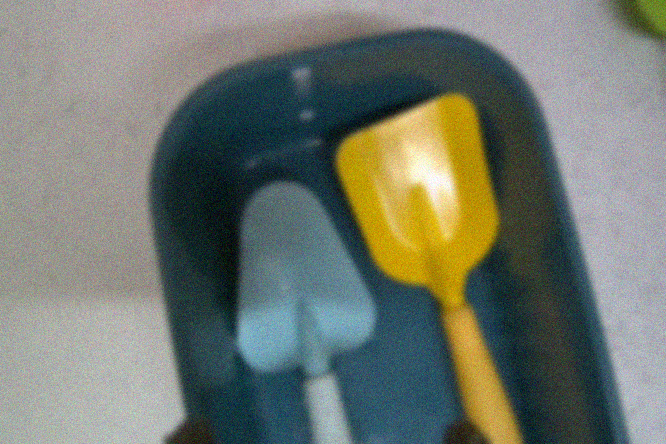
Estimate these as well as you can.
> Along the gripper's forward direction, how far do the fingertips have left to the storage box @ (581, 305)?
6.3 centimeters.
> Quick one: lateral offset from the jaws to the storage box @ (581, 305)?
Right by 11.0 centimeters.
